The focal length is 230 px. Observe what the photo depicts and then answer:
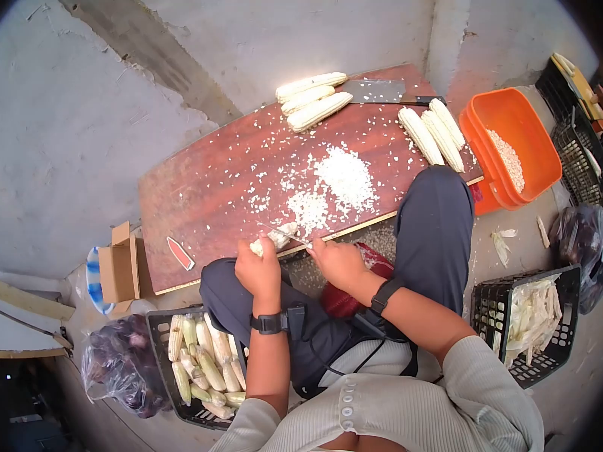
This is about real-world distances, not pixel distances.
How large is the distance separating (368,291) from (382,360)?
12.9cm

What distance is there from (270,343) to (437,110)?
2.096 ft

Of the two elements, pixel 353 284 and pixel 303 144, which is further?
pixel 303 144

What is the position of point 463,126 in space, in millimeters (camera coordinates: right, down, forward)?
(443, -265, 466)

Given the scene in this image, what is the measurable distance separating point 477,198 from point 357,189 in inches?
16.07

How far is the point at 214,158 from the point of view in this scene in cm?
58.3

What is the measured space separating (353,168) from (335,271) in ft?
0.826

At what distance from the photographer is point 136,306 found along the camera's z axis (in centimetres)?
90.4

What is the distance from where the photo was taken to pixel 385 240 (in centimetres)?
74.8

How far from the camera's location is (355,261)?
1.284ft

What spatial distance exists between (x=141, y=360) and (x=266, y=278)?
0.782 m

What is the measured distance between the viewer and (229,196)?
0.558 m

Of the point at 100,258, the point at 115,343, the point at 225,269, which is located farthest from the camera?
the point at 100,258

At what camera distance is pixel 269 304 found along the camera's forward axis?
0.376 meters

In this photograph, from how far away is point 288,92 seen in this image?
0.528 metres

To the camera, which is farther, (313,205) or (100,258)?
(100,258)

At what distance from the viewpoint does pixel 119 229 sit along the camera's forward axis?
2.520 feet

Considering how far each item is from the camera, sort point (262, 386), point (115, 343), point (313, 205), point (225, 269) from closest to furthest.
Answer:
point (262, 386)
point (225, 269)
point (313, 205)
point (115, 343)

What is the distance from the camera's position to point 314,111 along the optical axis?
0.512 metres

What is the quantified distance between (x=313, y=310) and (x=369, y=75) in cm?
63.9

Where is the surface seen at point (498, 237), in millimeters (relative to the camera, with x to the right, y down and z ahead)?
(766, 43, 645)

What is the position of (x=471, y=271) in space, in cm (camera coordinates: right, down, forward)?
(63.4, 16.5, 67.0)
